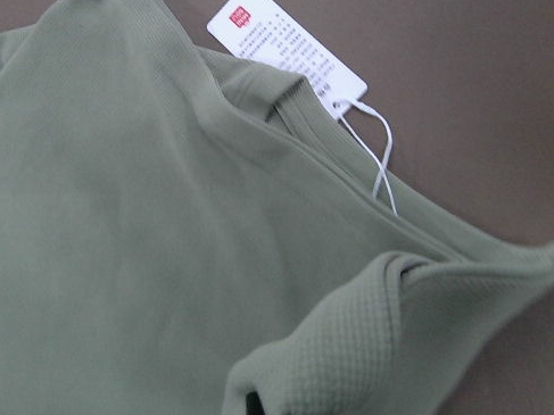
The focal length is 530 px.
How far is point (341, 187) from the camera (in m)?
0.29
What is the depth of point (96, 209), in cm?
33.3
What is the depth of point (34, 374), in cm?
33.1
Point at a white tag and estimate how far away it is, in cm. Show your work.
Pixel: (251, 25)
Opposite edges: (226, 4), (346, 110)
Size in pixels = √((346 − 226)² + (110 − 4)²) = 160 px
Physical size ≈ 10.1 cm
Distance = focal length × physical size ÷ size in pixels = 530 × 10.1 ÷ 160 = 33.5 cm
